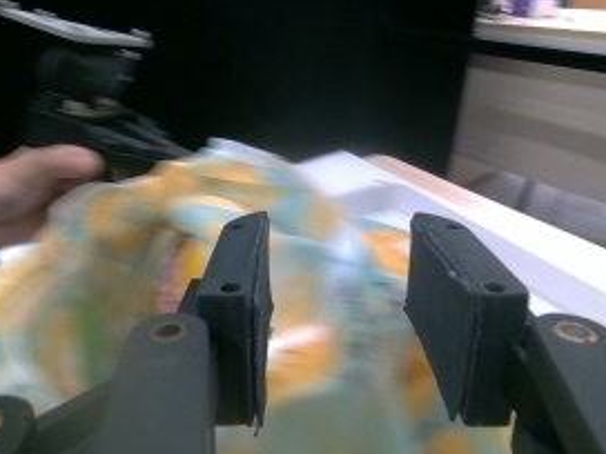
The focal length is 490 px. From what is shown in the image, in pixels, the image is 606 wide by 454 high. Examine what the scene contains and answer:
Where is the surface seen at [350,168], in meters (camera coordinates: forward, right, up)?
(0.712, 0.070, 0.087)

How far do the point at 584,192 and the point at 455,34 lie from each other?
646 millimetres

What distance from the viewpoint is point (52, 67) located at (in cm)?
31.0

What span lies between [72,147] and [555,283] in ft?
1.29

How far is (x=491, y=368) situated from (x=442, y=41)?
1401 mm

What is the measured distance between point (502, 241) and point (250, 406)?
432 millimetres

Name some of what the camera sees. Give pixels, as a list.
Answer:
- blurred bag (103,290)

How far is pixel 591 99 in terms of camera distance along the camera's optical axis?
1.40m

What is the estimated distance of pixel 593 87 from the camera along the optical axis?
1.38 m

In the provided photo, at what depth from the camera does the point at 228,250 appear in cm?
9.0

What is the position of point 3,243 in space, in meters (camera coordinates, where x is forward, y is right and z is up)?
(0.361, -0.226, -0.013)

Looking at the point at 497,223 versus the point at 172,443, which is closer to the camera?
the point at 172,443

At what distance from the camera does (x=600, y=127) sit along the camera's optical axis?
140.8cm

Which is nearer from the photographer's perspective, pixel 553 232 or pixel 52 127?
pixel 52 127

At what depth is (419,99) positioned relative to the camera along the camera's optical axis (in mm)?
1407

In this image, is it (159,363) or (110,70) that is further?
(110,70)

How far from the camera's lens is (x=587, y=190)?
1503 millimetres

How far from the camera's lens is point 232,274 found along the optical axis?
8.1 centimetres
